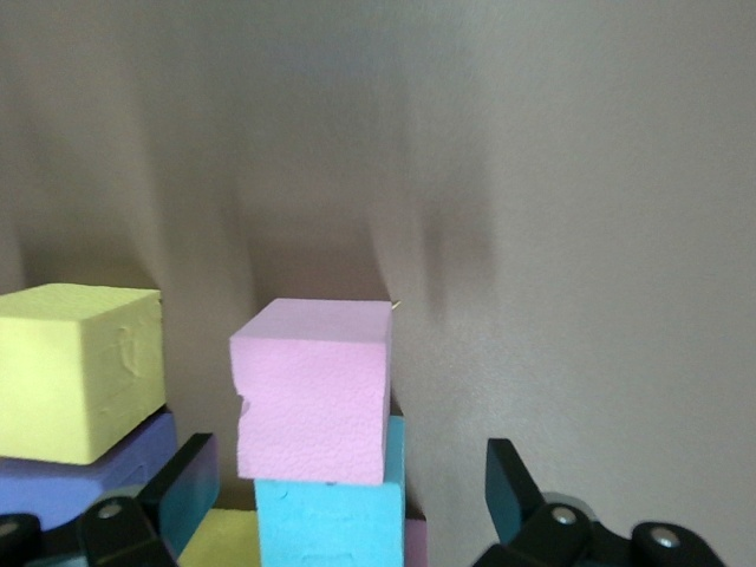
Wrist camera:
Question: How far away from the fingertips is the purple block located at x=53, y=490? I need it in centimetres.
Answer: 13.4

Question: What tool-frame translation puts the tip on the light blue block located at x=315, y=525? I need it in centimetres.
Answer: left by 1.7, then down by 3.7, then forward by 1.9

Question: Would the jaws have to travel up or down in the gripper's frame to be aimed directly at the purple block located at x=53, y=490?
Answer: down

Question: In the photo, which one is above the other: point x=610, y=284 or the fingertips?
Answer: point x=610, y=284

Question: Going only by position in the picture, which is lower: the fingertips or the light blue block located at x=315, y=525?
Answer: the light blue block located at x=315, y=525

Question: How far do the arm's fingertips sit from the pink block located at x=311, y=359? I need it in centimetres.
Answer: 4.0

